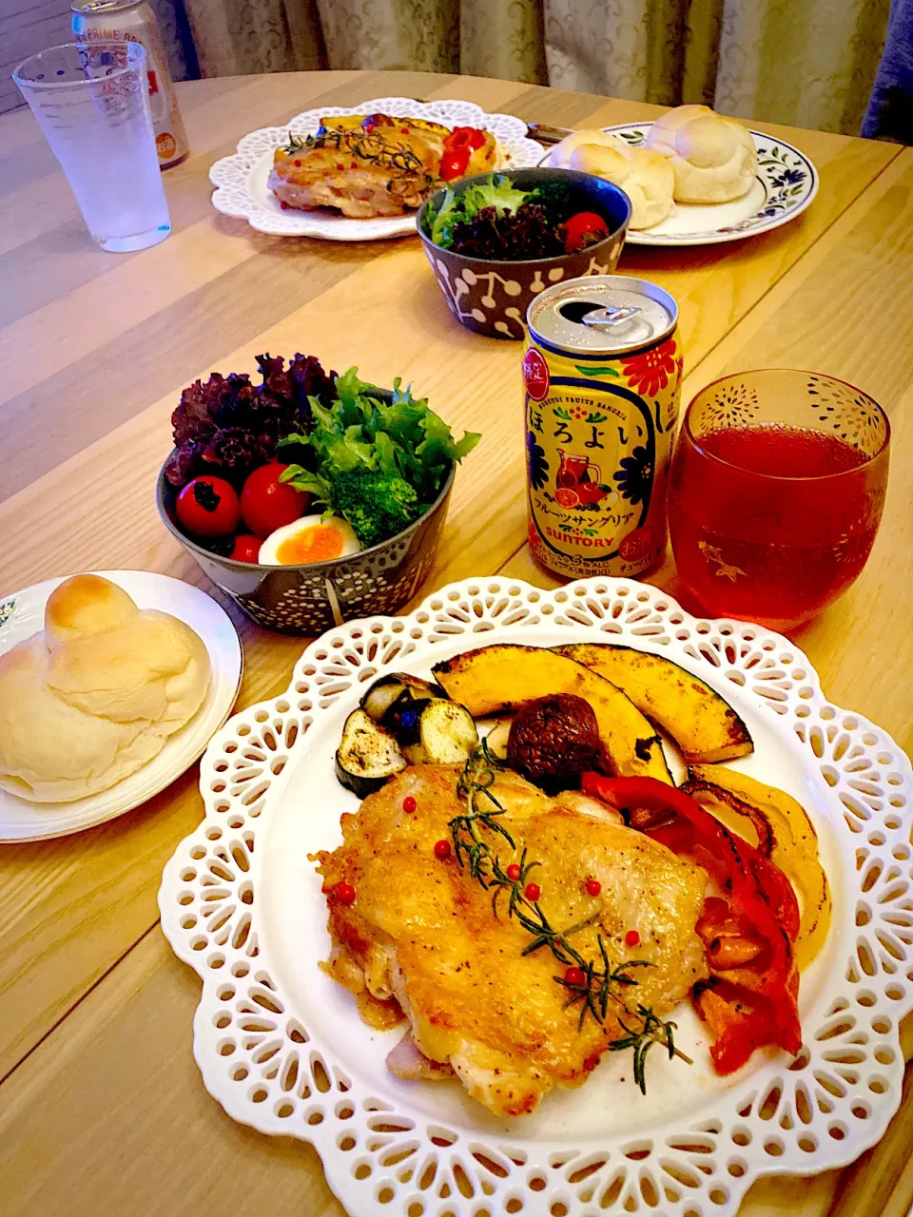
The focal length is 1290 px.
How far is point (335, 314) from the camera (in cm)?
84.3
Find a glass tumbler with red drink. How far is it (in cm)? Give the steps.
Position in the image: (776, 494)
Opposite edges: (742, 618), (812, 373)
Apparent span = √((812 − 742)² + (618 − 373)²) = 255 px
Real span ≈ 11.1 cm
Depth = focal length × real span / apparent span = 1290 × 11.1 / 255 = 56.2 cm
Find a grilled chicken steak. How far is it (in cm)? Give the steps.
Position in the image: (482, 952)
Opposite edges: (329, 904), (705, 966)
Apparent span = √((705 − 329)² + (966 − 904)²) = 381 px
Real span ≈ 13.7 cm
Depth = focal length × real span / apparent span = 1290 × 13.7 / 381 = 46.4 cm
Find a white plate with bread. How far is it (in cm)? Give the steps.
Position in the image: (694, 177)
Opposite edges: (548, 155), (813, 194)
Apparent span = √((813 − 548)² + (194 − 155)²) = 268 px
Real span ≈ 17.8 cm
Depth = focal length × real span / apparent span = 1290 × 17.8 / 268 = 85.7 cm
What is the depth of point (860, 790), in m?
0.509
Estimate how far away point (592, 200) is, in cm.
79.0
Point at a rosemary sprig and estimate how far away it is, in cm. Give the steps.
Position in the image: (543, 930)
Opposite edges: (457, 782), (646, 1093)
Apparent span = √((646 − 457)² + (1093 − 782)²) = 364 px
Real span ≈ 13.1 cm
Depth = focal length × real span / apparent span = 1290 × 13.1 / 364 = 46.4 cm
